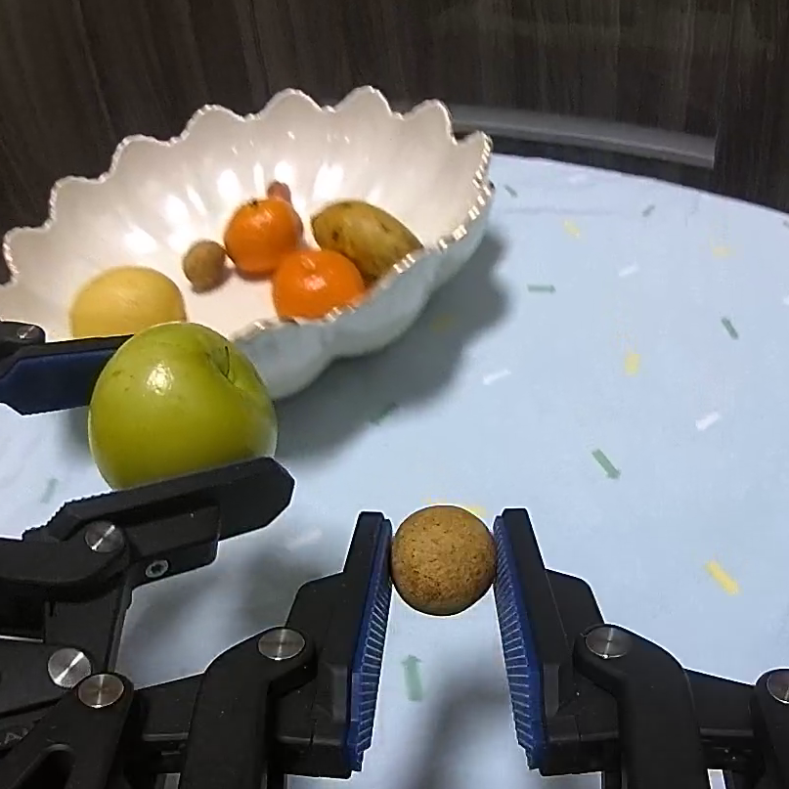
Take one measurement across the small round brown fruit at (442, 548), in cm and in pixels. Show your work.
True size ≈ 2.1 cm
Edges: (442, 505), (442, 614)
Size in pixels = 614 - 505 = 109 px
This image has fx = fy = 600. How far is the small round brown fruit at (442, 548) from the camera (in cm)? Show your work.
Depth = focal length · true size / size in pixels = 600 · 2.1 / 109 = 11.6 cm
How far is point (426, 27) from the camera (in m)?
0.615
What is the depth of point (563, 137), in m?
0.644
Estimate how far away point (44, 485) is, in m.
0.240
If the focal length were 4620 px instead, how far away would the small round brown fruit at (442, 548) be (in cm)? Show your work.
Depth = focal length · true size / size in pixels = 4620 · 2.1 / 109 = 89.0 cm
